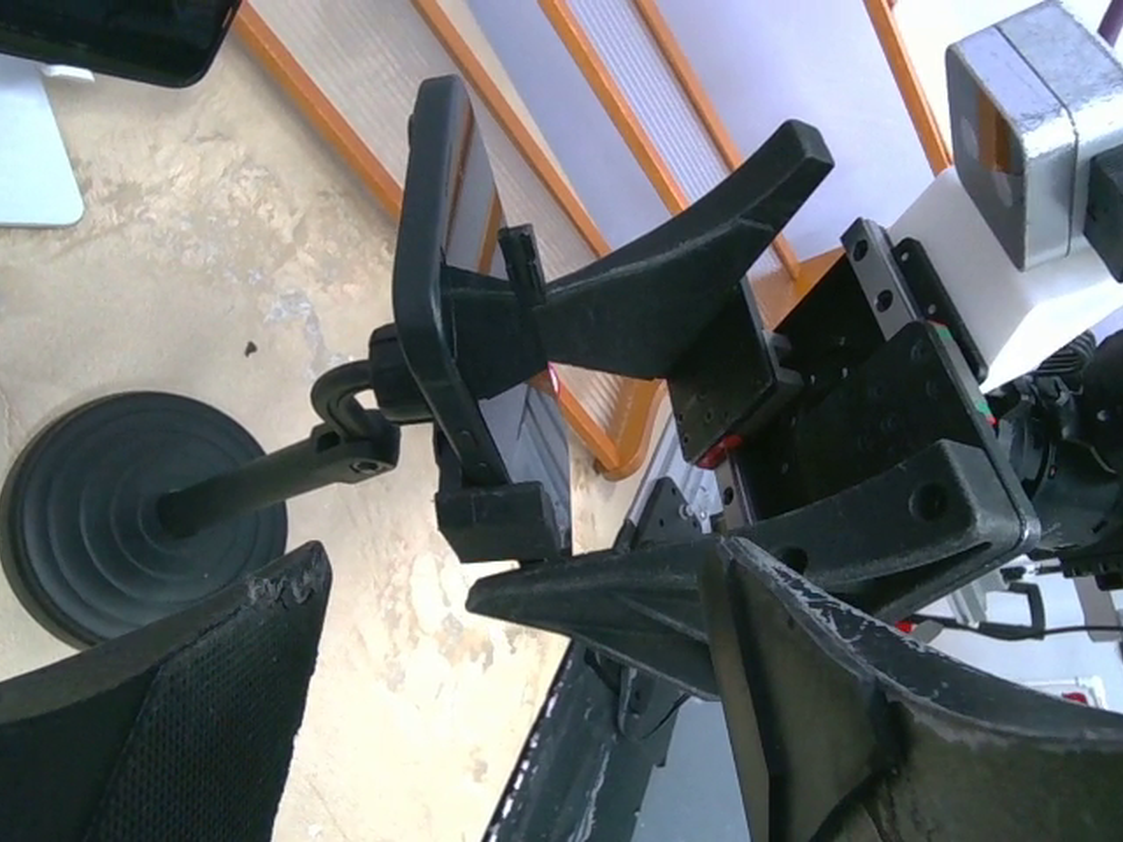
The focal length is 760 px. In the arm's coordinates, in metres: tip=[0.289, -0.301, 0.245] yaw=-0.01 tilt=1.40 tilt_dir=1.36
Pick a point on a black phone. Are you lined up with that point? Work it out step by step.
Black phone: at (146, 42)
Spot straight below the gripper: (73, 679)
Gap right in the image ≈ -0.064 m, after correcting for the viewing angle (in raw pixels, the point is right of the landing spot)
Gap up in the image ≈ 0.231 m
Image right, in the arm's axes = (cos(yaw), sin(yaw)) = (cos(-0.01), sin(-0.01)) = (1.000, -0.010)
Image up, in the arm's axes = (-sin(yaw), cos(yaw)) = (0.010, 1.000)
Move = gap right × image right + gap up × image up = -0.064 × (1.000, -0.010) + 0.231 × (0.010, 1.000) = (-0.062, 0.232) m
New position = tip + move = (0.289, -0.301) + (-0.062, 0.232) = (0.227, -0.069) m
Length of the move = √((-0.062)² + 0.232²) = 0.240 m
Lined up (within 0.02 m)? 0.240 ≥ 0.02, so no
